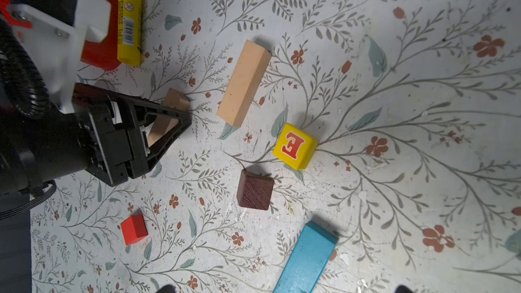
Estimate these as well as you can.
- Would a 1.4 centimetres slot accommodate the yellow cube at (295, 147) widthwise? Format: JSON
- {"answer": false}
